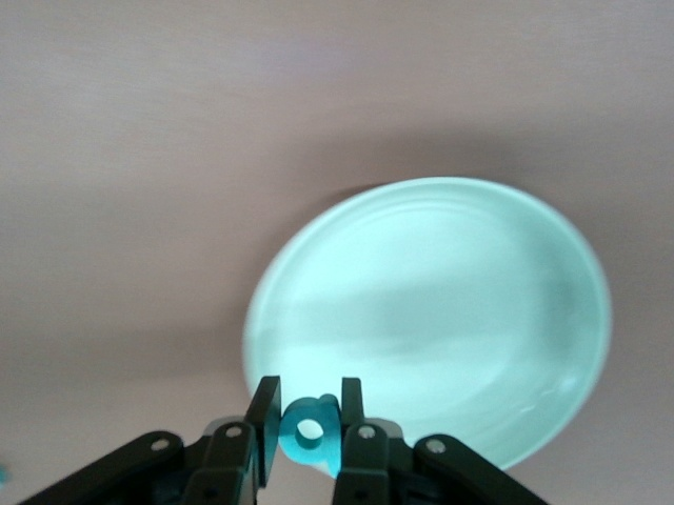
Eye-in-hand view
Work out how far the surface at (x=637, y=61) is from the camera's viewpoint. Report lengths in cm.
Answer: 20.3 cm.
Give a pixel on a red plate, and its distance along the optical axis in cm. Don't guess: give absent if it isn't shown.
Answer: absent
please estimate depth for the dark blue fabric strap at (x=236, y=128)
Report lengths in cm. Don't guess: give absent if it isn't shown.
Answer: absent
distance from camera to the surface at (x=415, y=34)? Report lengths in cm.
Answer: Depth: 19.7 cm.
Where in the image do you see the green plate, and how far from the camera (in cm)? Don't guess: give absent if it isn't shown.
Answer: (x=431, y=316), 24.2 cm
